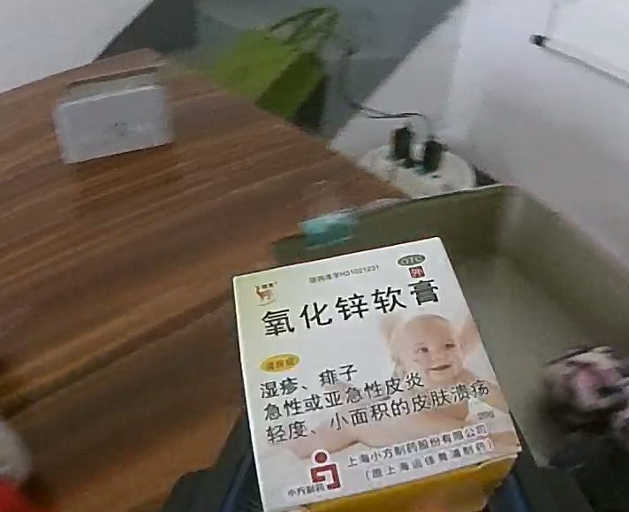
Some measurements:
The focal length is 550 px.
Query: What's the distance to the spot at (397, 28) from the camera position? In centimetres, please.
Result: Around 131.8 cm.
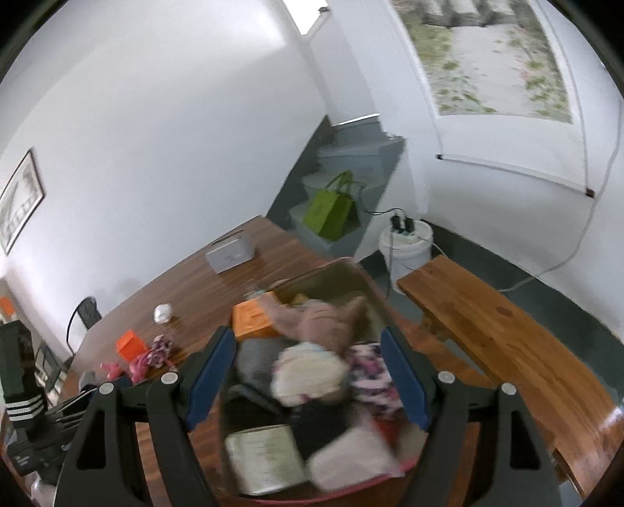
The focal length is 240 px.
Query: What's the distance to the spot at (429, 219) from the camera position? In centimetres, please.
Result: Around 133.7 cm.
